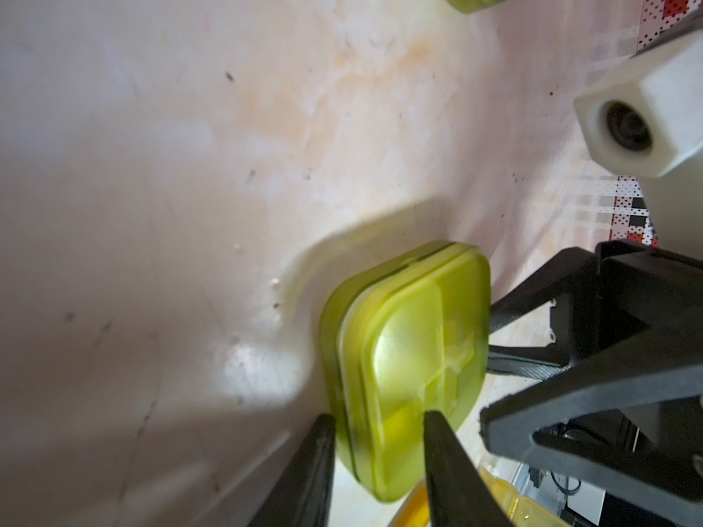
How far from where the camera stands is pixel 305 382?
8.8 centimetres

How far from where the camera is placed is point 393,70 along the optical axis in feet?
0.275

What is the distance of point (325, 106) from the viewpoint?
7.2 centimetres

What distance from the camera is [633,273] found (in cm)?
12.0

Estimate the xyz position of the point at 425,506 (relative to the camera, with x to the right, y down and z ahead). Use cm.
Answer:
(3.8, 11.5, 14.8)

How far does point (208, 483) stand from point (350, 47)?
0.105 meters

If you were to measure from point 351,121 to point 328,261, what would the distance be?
0.035m

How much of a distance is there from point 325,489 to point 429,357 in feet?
0.152

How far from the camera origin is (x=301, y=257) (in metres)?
0.078

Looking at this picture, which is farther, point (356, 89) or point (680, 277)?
point (680, 277)

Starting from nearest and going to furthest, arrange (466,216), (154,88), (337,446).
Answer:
(154,88), (337,446), (466,216)

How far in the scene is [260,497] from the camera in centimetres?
8.5

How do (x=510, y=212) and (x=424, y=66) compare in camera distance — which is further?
(x=510, y=212)

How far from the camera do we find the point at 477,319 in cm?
11.3

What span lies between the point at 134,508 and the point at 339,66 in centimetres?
10.1

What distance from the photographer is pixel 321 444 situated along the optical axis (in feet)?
0.266

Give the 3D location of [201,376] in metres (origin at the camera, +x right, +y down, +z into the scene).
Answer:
(-0.033, 0.023, 0.068)

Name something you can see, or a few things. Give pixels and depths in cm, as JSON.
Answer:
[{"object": "lid", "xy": [411, 360], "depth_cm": 8.9}]
